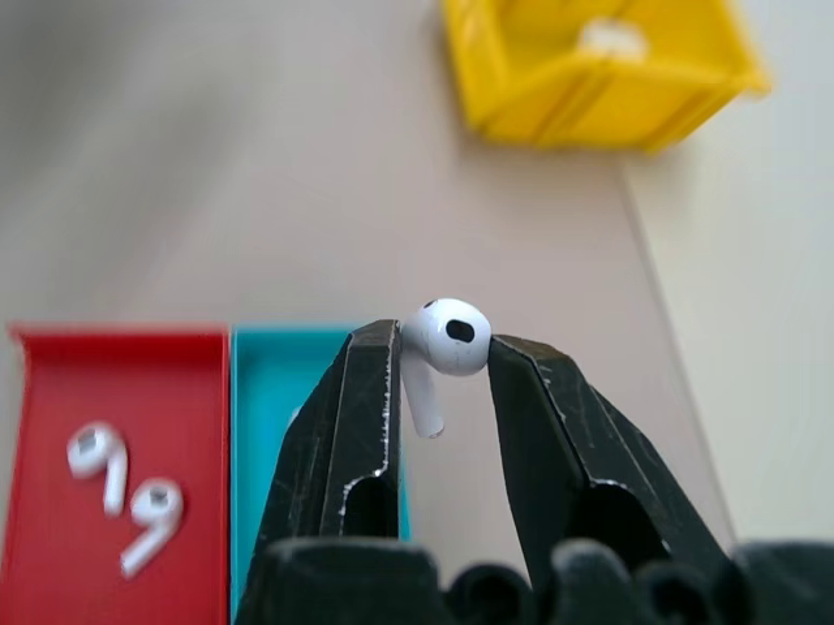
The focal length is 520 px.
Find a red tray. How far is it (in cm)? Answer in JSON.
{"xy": [158, 384], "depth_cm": 21.4}
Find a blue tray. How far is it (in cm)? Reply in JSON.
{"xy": [279, 365], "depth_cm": 22.2}
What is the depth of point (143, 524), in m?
0.20
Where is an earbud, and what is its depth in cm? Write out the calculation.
Location: (94, 448)
Edge pixels: (76, 432), (124, 488)
Apparent size = sqrt((124 - 76)^2 + (488 - 432)^2) = 74 px
True size ≈ 2.9 cm
Distance from the camera = focal length * true size / apparent size = 520 * 2.9 / 74 = 20.4 cm
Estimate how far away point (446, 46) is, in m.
0.36
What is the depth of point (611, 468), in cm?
6.2
